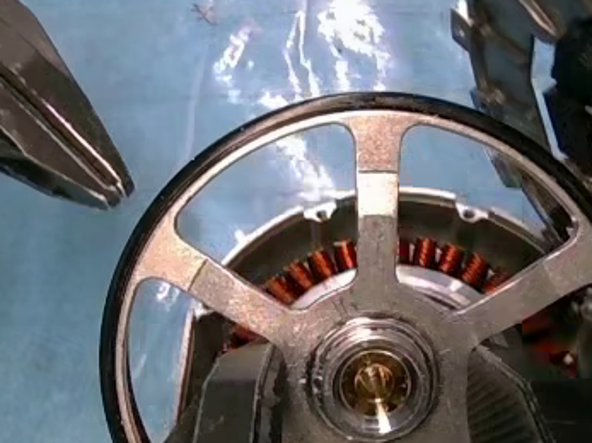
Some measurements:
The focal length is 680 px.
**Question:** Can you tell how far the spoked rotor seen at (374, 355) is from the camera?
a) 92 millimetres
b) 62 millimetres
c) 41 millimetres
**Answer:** a

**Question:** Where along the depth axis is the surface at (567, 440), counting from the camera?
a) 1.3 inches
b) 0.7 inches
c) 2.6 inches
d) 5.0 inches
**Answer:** c

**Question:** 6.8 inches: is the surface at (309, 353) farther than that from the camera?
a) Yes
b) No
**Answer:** b

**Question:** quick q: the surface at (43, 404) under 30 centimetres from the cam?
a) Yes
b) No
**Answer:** a

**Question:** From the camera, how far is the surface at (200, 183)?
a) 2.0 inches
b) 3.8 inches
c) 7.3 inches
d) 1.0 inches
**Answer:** b

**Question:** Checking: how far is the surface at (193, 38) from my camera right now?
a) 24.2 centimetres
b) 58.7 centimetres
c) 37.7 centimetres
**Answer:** a

